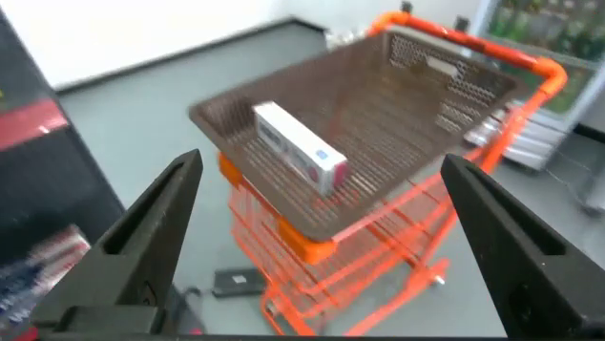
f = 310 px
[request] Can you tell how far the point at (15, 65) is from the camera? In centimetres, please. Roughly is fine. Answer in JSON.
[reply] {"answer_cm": 51}
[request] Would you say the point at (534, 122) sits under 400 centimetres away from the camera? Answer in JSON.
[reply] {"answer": true}
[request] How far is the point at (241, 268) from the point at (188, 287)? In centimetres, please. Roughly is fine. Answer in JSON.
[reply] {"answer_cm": 20}
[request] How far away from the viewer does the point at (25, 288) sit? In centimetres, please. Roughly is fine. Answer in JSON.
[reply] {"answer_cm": 62}
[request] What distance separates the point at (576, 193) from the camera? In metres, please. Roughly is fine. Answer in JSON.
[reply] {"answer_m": 1.53}
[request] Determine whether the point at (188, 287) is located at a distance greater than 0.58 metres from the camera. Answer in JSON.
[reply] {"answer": true}
